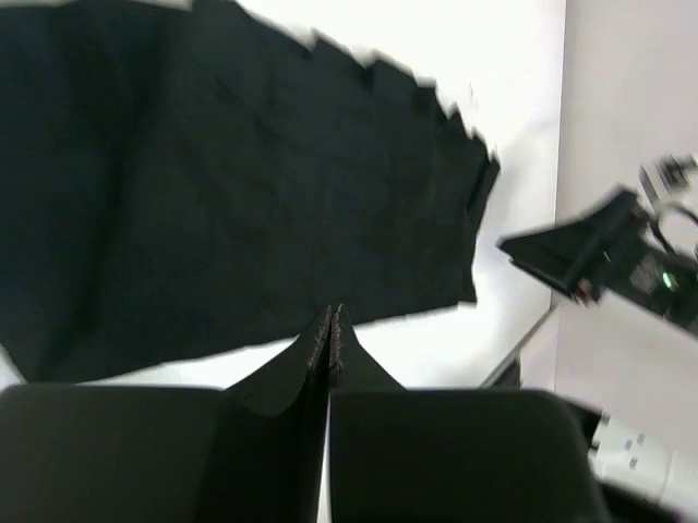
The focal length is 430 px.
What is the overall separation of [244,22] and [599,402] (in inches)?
35.39

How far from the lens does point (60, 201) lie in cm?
20.8

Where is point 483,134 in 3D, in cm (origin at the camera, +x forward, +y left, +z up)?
(50.8, -16.2, 15.7)

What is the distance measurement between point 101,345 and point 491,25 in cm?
50.6

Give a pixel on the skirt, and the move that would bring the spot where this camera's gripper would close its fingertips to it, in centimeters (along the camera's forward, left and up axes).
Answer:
(218, 185), offset (11.3, 7.3, 6.6)

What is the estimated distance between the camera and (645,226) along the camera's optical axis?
374 mm

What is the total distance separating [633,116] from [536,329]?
14.65 inches

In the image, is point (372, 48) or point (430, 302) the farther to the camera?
point (430, 302)

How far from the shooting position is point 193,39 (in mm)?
240

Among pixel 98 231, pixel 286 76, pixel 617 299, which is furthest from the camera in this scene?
pixel 617 299

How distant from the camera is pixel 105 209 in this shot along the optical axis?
0.726 feet

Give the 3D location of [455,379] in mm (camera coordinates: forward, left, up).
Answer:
(558, -140, -148)

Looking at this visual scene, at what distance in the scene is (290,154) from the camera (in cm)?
29.8

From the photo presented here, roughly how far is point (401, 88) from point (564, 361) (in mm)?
699

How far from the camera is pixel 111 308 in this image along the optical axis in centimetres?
22.8

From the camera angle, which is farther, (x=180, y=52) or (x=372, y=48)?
(x=372, y=48)

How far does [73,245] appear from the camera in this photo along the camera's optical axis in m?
0.214

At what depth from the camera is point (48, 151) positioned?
20.2cm
